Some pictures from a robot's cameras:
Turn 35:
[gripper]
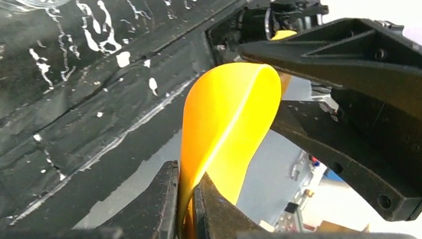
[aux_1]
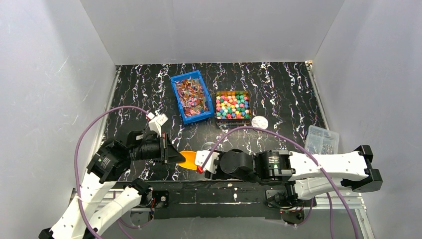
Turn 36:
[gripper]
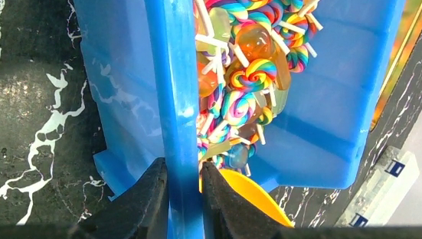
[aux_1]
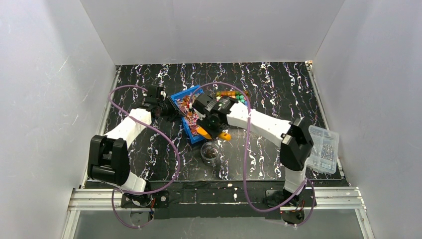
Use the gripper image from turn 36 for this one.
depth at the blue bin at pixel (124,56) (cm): 14.2
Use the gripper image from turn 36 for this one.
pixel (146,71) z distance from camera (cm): 13.0
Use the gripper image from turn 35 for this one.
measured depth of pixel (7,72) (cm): 30.3
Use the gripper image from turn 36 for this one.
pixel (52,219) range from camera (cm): 22.4
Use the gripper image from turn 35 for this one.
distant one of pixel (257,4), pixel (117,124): pixel (257,4)
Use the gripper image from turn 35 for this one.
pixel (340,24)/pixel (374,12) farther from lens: pixel (374,12)
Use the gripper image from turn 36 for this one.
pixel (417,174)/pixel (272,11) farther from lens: pixel (417,174)
